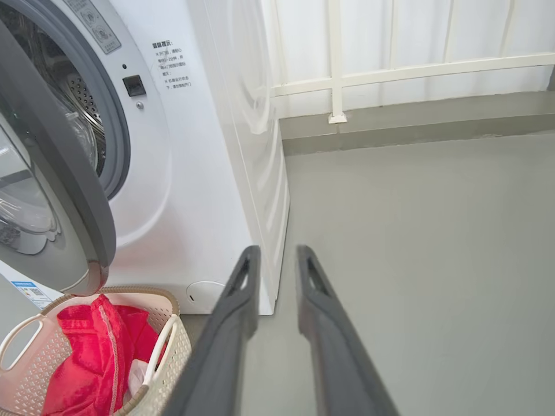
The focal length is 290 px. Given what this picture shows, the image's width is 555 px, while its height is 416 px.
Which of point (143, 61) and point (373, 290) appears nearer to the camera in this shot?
point (143, 61)

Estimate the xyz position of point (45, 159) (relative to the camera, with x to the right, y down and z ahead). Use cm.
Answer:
(-18.3, -3.9, 21.3)

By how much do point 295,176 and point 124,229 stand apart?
66.3 cm

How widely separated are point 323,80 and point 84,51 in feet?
3.092

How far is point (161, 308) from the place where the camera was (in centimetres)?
52.7

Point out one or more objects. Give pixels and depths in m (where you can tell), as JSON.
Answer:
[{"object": "steel drum", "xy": [78, 98]}, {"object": "white railing", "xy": [419, 69], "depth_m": 1.078}]

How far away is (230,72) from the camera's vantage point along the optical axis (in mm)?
380

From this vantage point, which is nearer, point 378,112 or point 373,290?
point 373,290

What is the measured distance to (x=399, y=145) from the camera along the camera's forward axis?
42.83 inches

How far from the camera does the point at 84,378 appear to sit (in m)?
0.431

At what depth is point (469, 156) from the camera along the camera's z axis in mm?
941

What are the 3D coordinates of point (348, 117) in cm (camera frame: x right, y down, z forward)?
(30.4, -38.7, 121.0)

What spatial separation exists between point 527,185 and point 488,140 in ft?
0.947

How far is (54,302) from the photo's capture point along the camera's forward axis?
0.525 meters

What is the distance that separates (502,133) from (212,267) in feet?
3.734

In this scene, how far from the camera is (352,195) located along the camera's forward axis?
888mm

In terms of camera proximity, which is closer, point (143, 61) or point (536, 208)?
point (143, 61)

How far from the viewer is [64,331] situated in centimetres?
52.2
